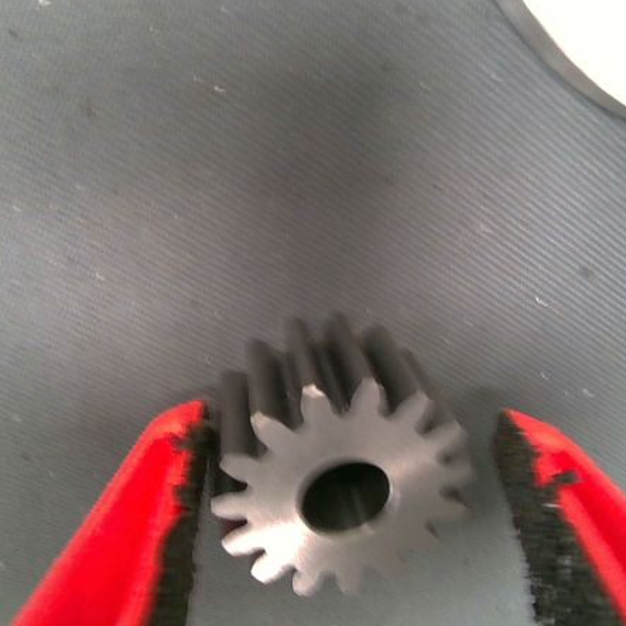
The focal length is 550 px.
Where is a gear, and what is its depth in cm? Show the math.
Location: (348, 485)
Edge pixels: (250, 366), (400, 562)
Span in the image = √((400 - 250)² + (562 - 366)²) = 247 px
True span ≈ 4.0 cm
Depth = focal length · true span / span in the image = 550 · 4.0 / 247 = 8.9 cm
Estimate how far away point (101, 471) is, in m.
0.111
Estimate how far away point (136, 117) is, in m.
0.086
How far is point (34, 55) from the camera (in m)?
0.081
